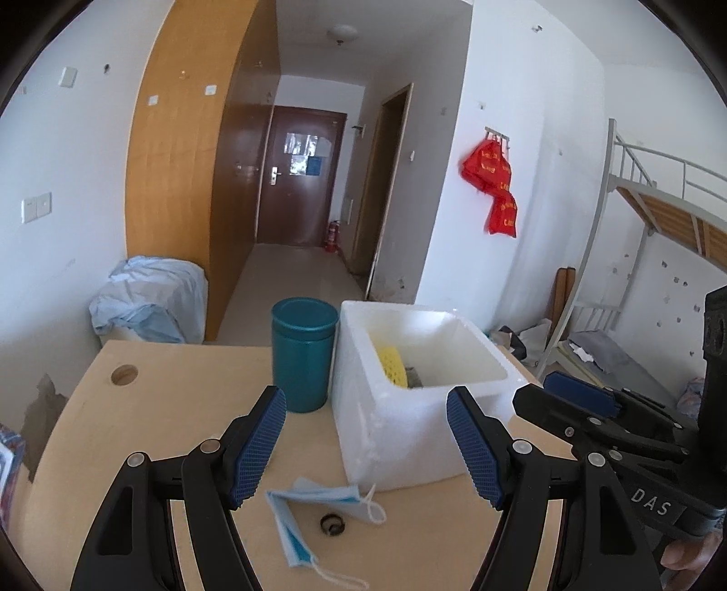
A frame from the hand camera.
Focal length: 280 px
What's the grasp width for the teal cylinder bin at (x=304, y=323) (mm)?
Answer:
78
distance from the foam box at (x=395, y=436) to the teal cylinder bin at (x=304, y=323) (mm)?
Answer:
169
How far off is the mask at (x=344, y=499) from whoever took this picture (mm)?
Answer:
225
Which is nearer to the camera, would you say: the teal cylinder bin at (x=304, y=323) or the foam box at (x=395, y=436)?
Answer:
foam box
